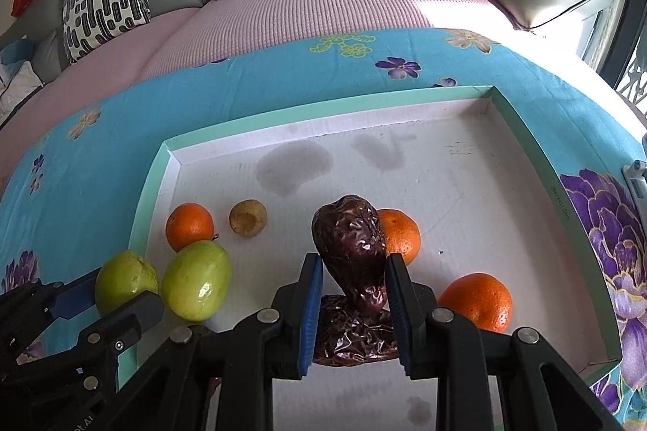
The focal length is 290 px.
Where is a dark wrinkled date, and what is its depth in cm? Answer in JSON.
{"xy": [348, 237], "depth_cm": 11.6}
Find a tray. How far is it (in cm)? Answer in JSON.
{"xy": [449, 156], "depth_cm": 20.8}
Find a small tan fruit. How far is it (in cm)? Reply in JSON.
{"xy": [249, 216], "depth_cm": 16.9}
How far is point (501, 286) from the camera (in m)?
0.12
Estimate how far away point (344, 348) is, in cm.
11.5
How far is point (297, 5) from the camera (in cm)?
41.6
